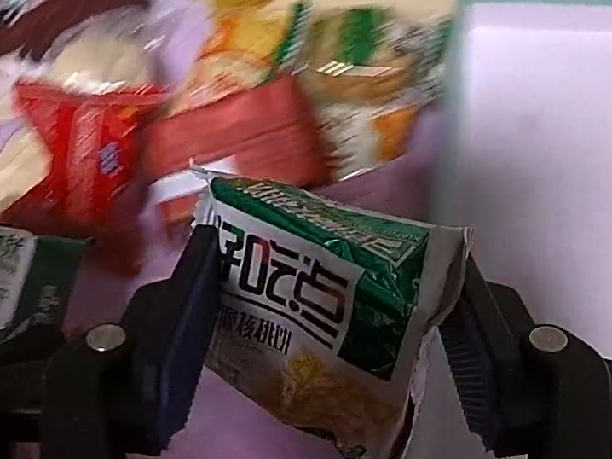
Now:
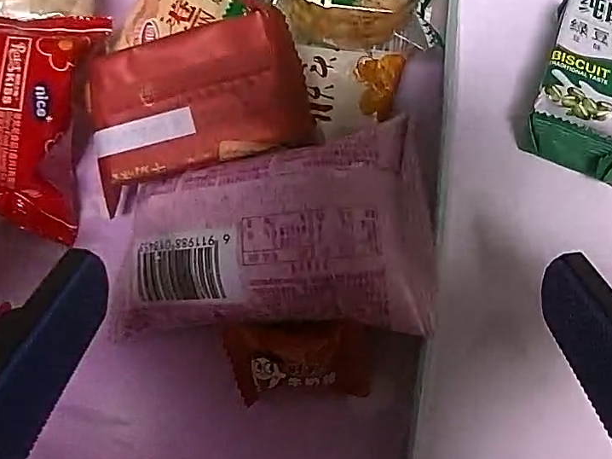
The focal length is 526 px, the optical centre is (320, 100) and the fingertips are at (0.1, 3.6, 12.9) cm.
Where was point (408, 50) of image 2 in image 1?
[420, 103]
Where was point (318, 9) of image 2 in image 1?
[331, 77]
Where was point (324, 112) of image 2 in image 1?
[339, 162]
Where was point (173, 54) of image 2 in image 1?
[216, 116]
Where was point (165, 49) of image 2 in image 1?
[211, 112]
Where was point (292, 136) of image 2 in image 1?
[310, 182]
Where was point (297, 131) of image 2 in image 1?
[314, 178]
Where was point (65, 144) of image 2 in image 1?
[130, 192]
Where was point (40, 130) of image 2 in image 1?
[109, 181]
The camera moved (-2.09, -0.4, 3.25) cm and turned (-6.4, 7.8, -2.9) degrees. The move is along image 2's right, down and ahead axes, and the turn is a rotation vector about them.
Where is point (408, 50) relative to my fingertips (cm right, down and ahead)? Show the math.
Match in image 1: (420, 103)
Lens distortion: small
With the camera's turn undone = (420, 103) rotated by (6.4, -7.8, 2.9) degrees = (349, 48)
Disparity in x = 349 − 408 = -59 px
Pixels from centre = 349 − 320 = 29 px
Depth = (focal length × move right − pixels from centre × move ahead) / disparity = (526 × (-2.09) − 29 × 3.25) / (-59) = (-1099.34 − 94.25) / (-59) = -1193.59 / (-59) = 20.2 cm
Right of the camera = (x − centre x) × depth / focal length = (408 − 320) × 20.2 / 526 = 3.4 cm
Down from the camera = (y − centre y) × depth / focal length = (50 − 100) × 20.2 / 526 = -1.9 cm
Offset = (right, down, depth) − fingertips = (3.4, -1.9, 20.2) − (0.1, 3.6, 12.9) = (3.3, -5.5, 7.3) cm
Between the fingers? no
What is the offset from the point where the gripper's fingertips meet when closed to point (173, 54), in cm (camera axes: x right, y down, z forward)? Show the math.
Match in image 1: (216, 116)
Lens distortion: small
With the camera's turn undone = (216, 116) rotated by (6.4, -7.8, 2.9) degrees = (139, 49)
Disparity in x = 139 − 173 = -34 px
Pixels from centre = 139 − 320 = -181 px
Depth = (focal length × move right − pixels from centre × move ahead) / disparity = (526 × (-2.09) − (-181) × 3.25) / (-34) = (-1099.34 − (-588.25)) / (-34) = -511.09 / (-34) = 15.0 cm
Right of the camera = (x − centre x) × depth / focal length = (173 − 320) × 15.0 / 526 = -4.2 cm
Down from the camera = (y − centre y) × depth / focal length = (54 − 100) × 15.0 / 526 = -1.3 cm
Offset = (right, down, depth) − fingertips = (-4.2, -1.3, 15.0) − (0.1, 3.6, 12.9) = (-4.3, -4.9, 2.1) cm
Between the fingers? no
